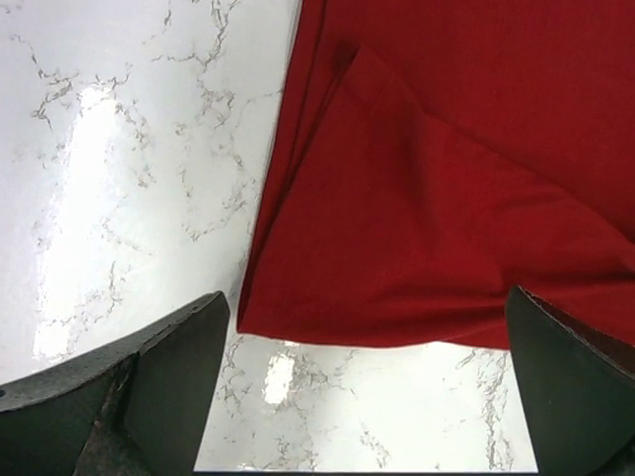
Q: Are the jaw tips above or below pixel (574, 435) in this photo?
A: above
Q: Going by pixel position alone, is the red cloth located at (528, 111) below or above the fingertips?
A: above
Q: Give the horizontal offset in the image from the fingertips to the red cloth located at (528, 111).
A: right 0.111 m
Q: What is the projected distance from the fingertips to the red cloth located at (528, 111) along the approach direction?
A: approximately 0.199 m
